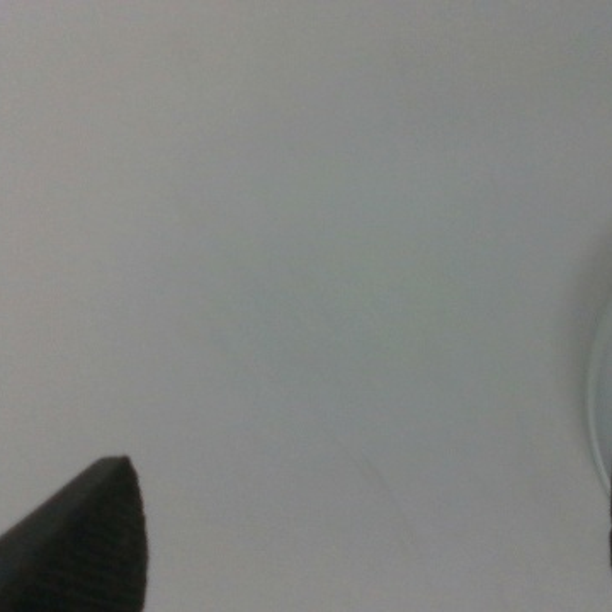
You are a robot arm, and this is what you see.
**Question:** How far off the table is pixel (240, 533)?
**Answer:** 0.0 centimetres.

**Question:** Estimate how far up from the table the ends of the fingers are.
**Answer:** 26.8 centimetres.

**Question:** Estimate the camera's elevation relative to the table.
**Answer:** 39.0 centimetres.

